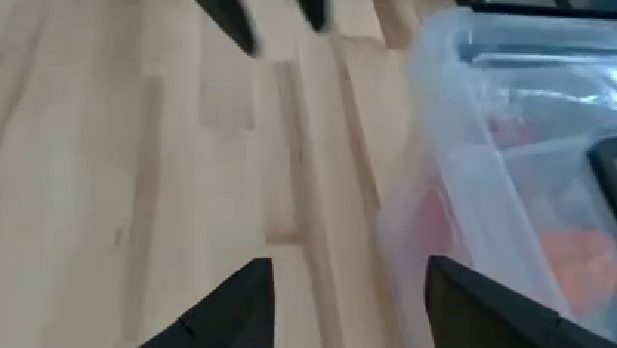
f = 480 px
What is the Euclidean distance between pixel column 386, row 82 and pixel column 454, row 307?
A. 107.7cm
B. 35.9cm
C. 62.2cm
B
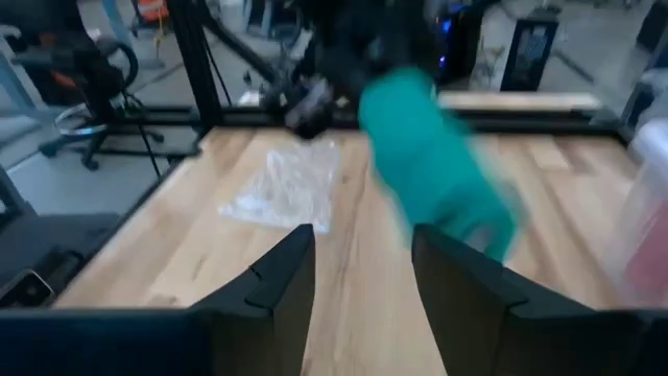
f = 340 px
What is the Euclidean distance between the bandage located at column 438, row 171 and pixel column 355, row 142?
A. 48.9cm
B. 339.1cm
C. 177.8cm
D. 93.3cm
A
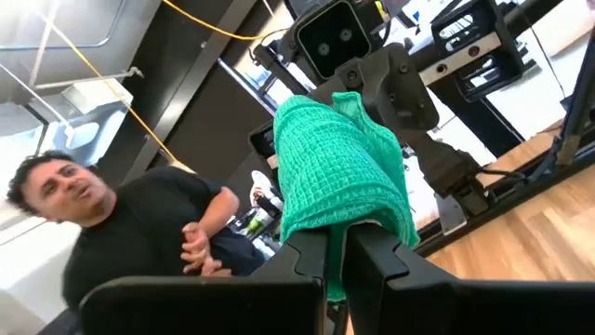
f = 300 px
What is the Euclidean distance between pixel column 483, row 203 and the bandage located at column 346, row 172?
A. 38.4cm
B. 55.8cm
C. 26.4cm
B
